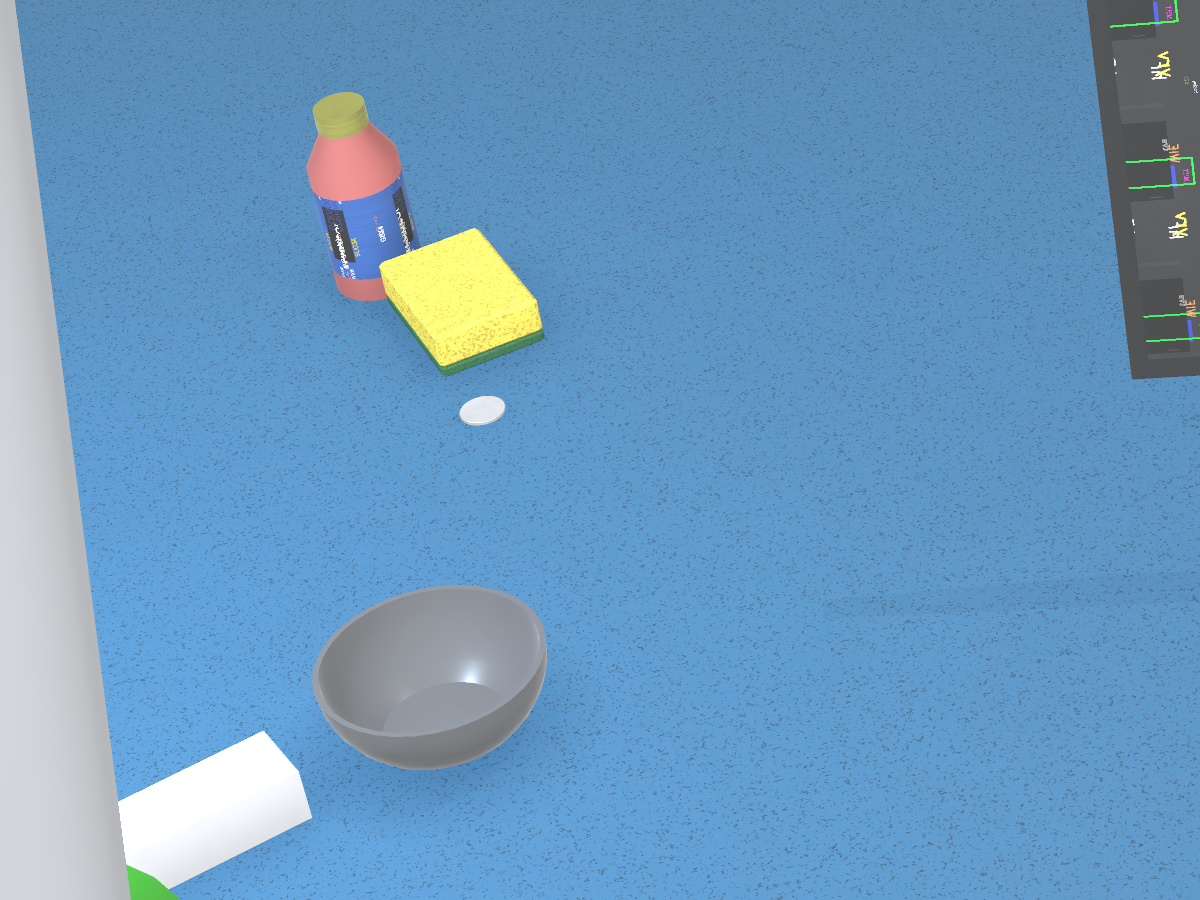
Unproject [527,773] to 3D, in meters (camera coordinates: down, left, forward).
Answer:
(0.156, 0.035, 1.826)

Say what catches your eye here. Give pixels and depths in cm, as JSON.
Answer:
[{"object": "bowl", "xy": [432, 675], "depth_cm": 188.8}, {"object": "sponge", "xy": [461, 302], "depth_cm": 213.0}]

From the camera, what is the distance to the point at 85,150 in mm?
2409

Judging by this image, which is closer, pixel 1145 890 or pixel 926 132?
pixel 1145 890

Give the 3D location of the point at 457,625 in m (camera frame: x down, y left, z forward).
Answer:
(0.088, 0.071, 1.888)

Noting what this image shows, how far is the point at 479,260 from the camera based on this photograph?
2.16 meters

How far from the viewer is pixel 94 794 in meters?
1.44

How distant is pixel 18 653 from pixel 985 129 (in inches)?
39.56

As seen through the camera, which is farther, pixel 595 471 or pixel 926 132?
pixel 926 132

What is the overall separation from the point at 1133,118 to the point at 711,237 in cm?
51.6

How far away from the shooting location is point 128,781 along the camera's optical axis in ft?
6.16

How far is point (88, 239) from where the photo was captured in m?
2.32

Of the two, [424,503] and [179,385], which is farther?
[179,385]

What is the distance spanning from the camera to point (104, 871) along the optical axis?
1460mm

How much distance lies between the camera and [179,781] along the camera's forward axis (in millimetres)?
1817

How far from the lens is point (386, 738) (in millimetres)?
1796

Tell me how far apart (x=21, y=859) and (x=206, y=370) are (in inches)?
30.39

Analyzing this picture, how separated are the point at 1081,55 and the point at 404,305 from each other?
451mm
